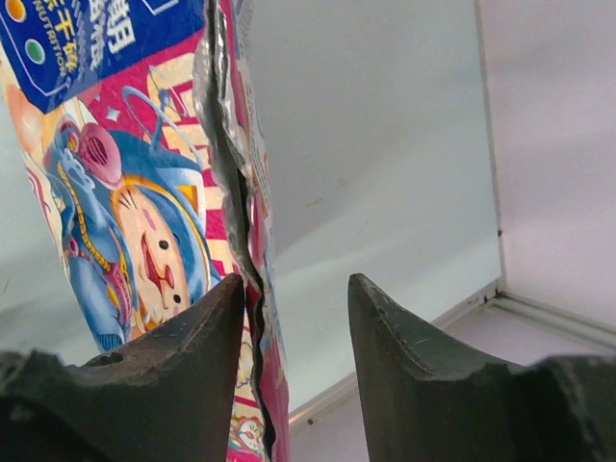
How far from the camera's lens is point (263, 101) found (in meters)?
0.432

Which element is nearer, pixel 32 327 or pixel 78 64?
pixel 78 64

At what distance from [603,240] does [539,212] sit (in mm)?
91

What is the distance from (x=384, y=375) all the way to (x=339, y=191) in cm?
42.3

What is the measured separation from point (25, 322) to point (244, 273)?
0.323 metres

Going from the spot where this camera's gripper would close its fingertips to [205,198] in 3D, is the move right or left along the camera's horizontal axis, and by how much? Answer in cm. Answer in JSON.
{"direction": "left", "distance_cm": 3.4}

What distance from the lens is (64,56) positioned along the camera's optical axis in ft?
0.616

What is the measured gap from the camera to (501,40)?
0.580 m

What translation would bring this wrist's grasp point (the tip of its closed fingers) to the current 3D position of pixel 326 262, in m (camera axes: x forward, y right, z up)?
(0.362, 0.028, -0.020)

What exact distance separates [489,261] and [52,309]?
61.5cm

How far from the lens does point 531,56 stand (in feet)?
1.827

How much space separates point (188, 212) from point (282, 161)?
298 millimetres

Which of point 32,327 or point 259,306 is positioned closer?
point 259,306

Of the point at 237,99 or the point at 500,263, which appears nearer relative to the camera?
the point at 237,99

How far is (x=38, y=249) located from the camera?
1.150 ft

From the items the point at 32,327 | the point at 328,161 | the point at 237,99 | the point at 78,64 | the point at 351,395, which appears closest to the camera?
the point at 237,99

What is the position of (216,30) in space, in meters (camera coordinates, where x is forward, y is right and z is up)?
(0.125, -0.028, 0.061)

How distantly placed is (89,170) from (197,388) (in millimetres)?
163

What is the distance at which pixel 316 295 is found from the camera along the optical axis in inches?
20.14

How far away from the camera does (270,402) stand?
0.147 metres

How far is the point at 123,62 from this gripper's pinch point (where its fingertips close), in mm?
109

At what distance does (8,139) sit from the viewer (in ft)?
1.068

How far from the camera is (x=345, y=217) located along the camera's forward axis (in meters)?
0.513

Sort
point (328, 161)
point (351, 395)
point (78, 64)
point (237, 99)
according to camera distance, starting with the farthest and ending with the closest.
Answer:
point (351, 395) → point (328, 161) → point (78, 64) → point (237, 99)

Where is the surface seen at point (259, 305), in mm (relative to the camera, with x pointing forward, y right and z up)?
(136, -16, -25)

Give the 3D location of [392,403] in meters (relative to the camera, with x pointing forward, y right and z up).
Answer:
(0.081, 0.016, -0.034)

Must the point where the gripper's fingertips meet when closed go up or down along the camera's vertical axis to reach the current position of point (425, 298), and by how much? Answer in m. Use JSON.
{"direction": "down", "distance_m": 0.082}
